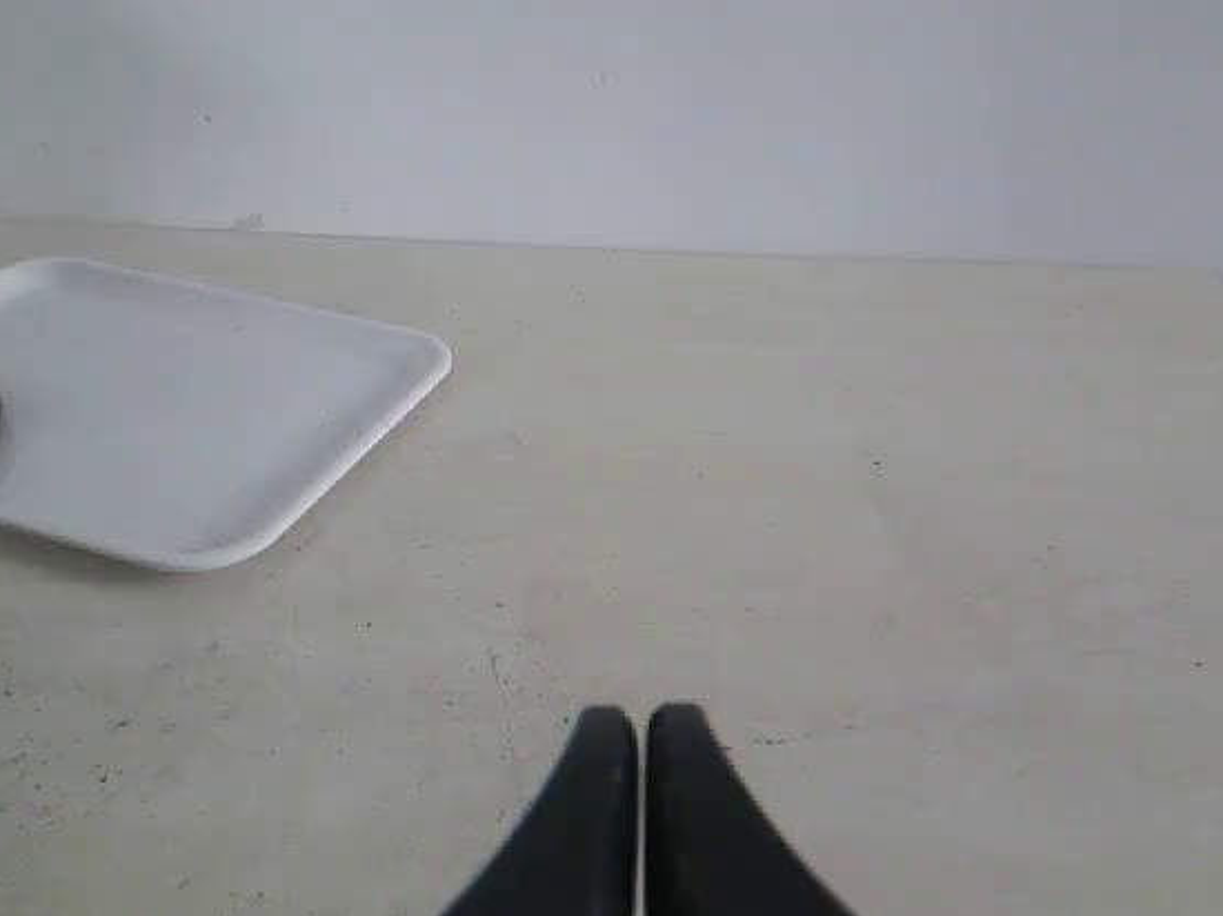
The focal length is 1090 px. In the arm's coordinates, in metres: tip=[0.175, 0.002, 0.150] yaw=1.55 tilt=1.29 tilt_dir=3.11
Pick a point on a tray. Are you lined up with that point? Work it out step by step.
Tray: at (190, 414)
Spot straight below the gripper: below the picture
Error right in the picture: about -0.196 m
Error up in the picture: about 0.339 m
Picture right, in the arm's axes = (cos(yaw), sin(yaw)) = (cos(1.55), sin(1.55)) = (0.021, 1.000)
Picture up, in the arm's axes = (-sin(yaw), cos(yaw)) = (-1.000, 0.021)
Move = error right * picture right + error up * picture up = -0.196 * (0.021, 1.000) + 0.339 * (-1.000, 0.021) = (-0.343, -0.189) m
Goal = tip + move = (0.175, 0.002) + (-0.343, -0.189) = (-0.168, -0.187) m
Distance to move = sqrt((-0.343)^2 + (-0.189)^2) = 0.392 m
Lined up (within 0.02 m)? 0.392 >= 0.02, so no
